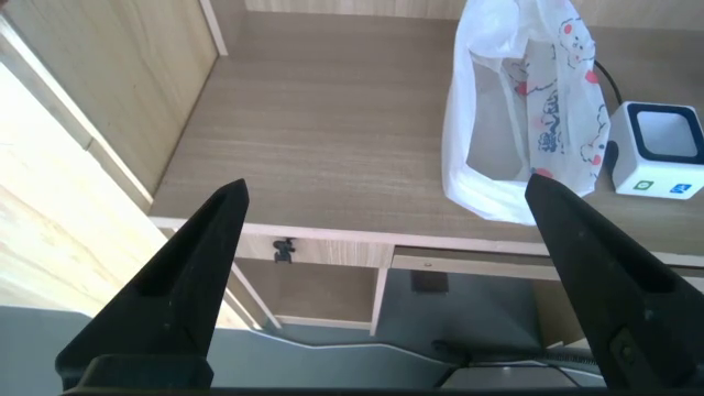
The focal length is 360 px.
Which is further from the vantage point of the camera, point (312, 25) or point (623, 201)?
point (312, 25)

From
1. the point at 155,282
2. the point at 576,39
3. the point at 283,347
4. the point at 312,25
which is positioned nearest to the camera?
the point at 155,282

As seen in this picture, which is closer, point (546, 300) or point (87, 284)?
point (87, 284)

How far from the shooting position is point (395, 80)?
1.909ft

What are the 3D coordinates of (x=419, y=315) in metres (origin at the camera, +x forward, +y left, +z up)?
(1.069, -0.203, -0.324)

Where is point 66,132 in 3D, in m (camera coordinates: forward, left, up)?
(0.338, 0.268, 0.069)

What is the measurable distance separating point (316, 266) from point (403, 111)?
592mm

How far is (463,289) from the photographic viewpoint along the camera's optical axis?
1.110 m

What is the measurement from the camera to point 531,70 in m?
0.551

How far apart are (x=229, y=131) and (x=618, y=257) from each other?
506mm

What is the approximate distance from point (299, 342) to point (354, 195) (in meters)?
0.712

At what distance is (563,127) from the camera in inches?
18.00

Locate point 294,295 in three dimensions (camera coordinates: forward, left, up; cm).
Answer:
(97.6, 15.3, -24.2)

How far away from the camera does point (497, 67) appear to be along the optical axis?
575 millimetres

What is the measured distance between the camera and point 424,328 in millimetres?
1048

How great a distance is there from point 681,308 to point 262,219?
405mm

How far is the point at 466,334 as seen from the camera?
1038 mm

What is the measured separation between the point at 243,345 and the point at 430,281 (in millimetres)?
583

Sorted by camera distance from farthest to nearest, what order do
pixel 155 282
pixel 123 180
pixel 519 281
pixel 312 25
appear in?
1. pixel 519 281
2. pixel 312 25
3. pixel 123 180
4. pixel 155 282

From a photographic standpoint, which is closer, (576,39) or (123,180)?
(123,180)

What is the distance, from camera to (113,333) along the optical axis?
0.071m

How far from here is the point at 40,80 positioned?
0.304 metres

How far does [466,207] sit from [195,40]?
0.458 m
